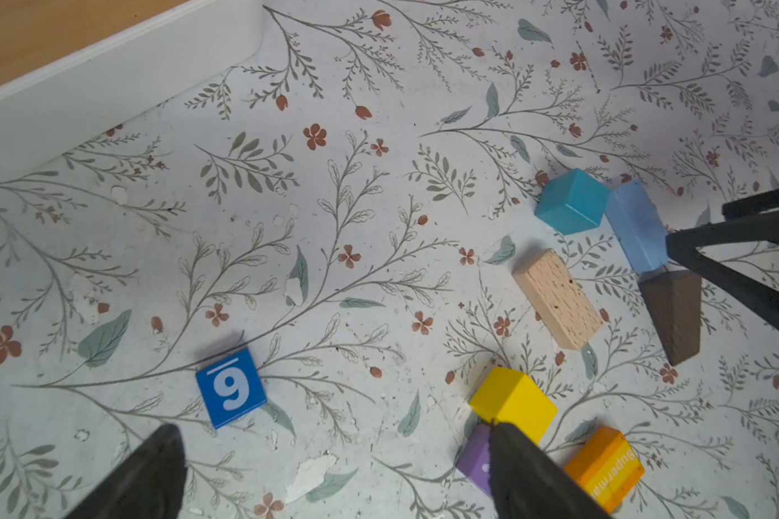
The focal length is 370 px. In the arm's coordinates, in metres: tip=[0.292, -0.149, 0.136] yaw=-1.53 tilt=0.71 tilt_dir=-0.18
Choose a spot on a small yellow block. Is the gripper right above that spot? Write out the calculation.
Small yellow block: pixel (510, 400)
Spot straight below the gripper: (295, 375)
Error right in the picture ~ 0.122 m
Error up in the picture ~ -0.013 m
Picture right, in the arm's axes = (cos(yaw), sin(yaw)) = (cos(-1.53), sin(-1.53)) = (0.041, -0.999)
Picture up, in the arm's axes = (-sin(yaw), cos(yaw)) = (0.999, 0.041)
Move = error right * picture right + error up * picture up = 0.122 * (0.041, -0.999) + (-0.013) * (0.999, 0.041) = (-0.008, -0.122) m
New position = tip + move = (0.292, -0.149) + (-0.008, -0.122) = (0.284, -0.271) m
Length of the move = sqrt((-0.008)**2 + (-0.122)**2) = 0.122 m
Lined up (within 0.02 m)? 0.122 >= 0.02, so no
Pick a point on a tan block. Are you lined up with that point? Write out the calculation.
Tan block: pixel (547, 284)
Spot straight below the gripper: (295, 375)
Error right in the picture ~ 0.167 m
Error up in the picture ~ 0.050 m
Picture right, in the arm's axes = (cos(yaw), sin(yaw)) = (cos(-1.53), sin(-1.53)) = (0.041, -0.999)
Picture up, in the arm's axes = (-sin(yaw), cos(yaw)) = (0.999, 0.041)
Move = error right * picture right + error up * picture up = 0.167 * (0.041, -0.999) + 0.050 * (0.999, 0.041) = (0.057, -0.165) m
New position = tip + move = (0.292, -0.149) + (0.057, -0.165) = (0.349, -0.314) m
Length of the move = sqrt(0.057**2 + (-0.165)**2) = 0.175 m
Lined up (within 0.02 m)? 0.175 >= 0.02, so no
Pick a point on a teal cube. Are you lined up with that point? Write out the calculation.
Teal cube: pixel (569, 210)
Spot straight below the gripper: (295, 375)
Error right in the picture ~ 0.179 m
Error up in the picture ~ 0.096 m
Picture right, in the arm's axes = (cos(yaw), sin(yaw)) = (cos(-1.53), sin(-1.53)) = (0.041, -0.999)
Picture up, in the arm's axes = (-sin(yaw), cos(yaw)) = (0.999, 0.041)
Move = error right * picture right + error up * picture up = 0.179 * (0.041, -0.999) + 0.096 * (0.999, 0.041) = (0.103, -0.175) m
New position = tip + move = (0.292, -0.149) + (0.103, -0.175) = (0.395, -0.324) m
Length of the move = sqrt(0.103**2 + (-0.175)**2) = 0.203 m
Lined up (within 0.02 m)? 0.203 >= 0.02, so no
